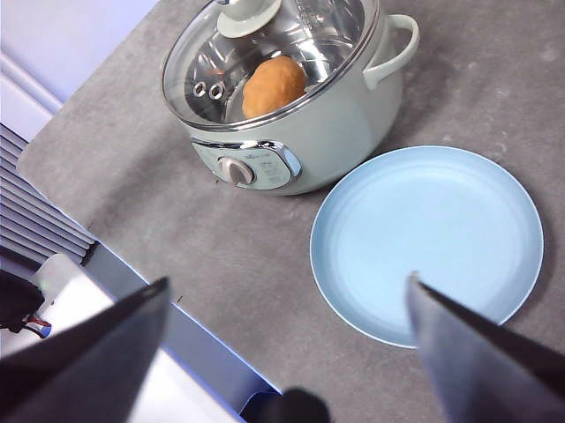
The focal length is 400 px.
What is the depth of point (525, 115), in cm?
40.5
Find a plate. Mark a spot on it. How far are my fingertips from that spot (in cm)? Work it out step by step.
Where the fingertips would meet: pixel (289, 287), depth ≈ 13.4 cm
Plate: pixel (428, 243), depth ≈ 37.4 cm
Forward = object depth − fingertip depth = 37.4 − 13.4 = 24.0 cm
Right of the fingertips ≈ 13.0 cm
Down from the fingertips ≈ 0.5 cm
Straight-line distance = √(forward² + right² + down²) = √(24.0² + 13.0² + 0.5²) = 27.3 cm
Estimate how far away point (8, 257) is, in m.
1.46
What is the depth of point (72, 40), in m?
1.40
